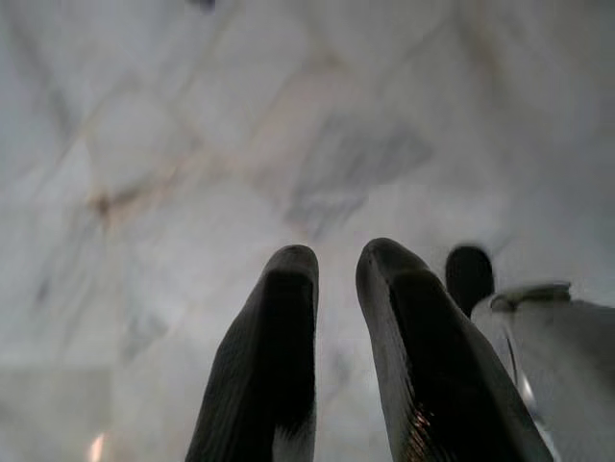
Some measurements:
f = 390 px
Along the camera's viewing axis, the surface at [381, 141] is 26 inches out.
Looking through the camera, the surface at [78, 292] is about 32 inches away.
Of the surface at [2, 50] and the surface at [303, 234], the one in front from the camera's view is the surface at [303, 234].
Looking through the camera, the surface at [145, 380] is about 31 inches away.
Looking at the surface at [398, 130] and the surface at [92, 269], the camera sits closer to the surface at [398, 130].
